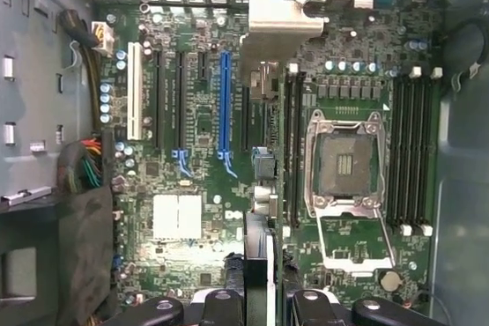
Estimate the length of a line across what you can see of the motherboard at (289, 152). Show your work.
Actual span ≈ 30.5 cm
Edges: (115, 160), (435, 147)
Span in the image = √((435 - 115)² + (160 - 147)²) = 320 px
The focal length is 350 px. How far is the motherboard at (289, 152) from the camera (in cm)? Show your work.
Depth = focal length × actual span / span in the image = 350 × 30.5 / 320 = 33.4 cm
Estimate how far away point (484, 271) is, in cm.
27.0
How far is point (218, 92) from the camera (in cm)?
32.3
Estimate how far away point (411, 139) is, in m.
0.332
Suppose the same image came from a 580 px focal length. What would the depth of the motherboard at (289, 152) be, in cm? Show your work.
Depth = focal length × actual span / span in the image = 580 × 30.5 / 320 = 55.3 cm
